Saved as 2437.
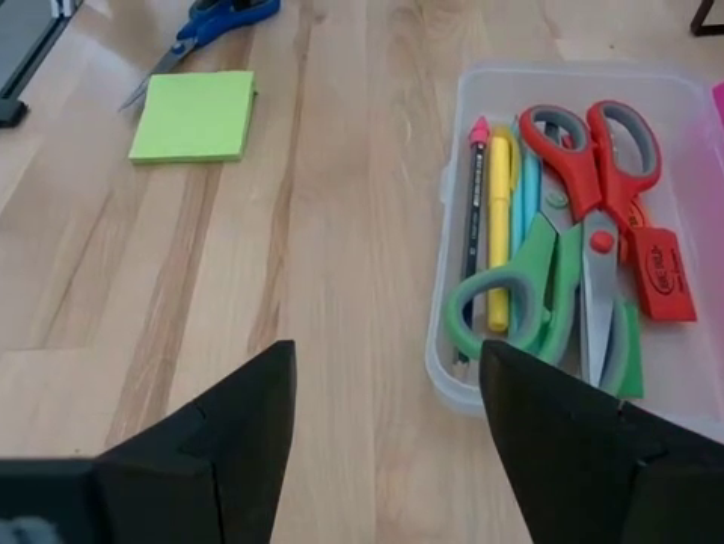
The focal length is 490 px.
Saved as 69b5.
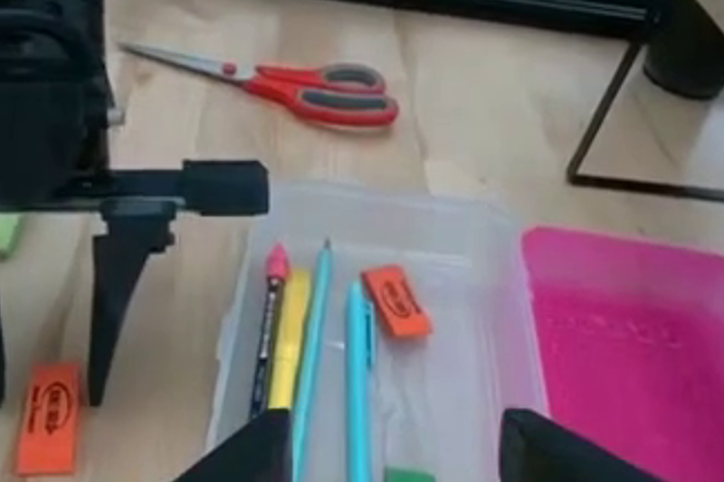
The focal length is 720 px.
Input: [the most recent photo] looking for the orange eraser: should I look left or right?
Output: Left.
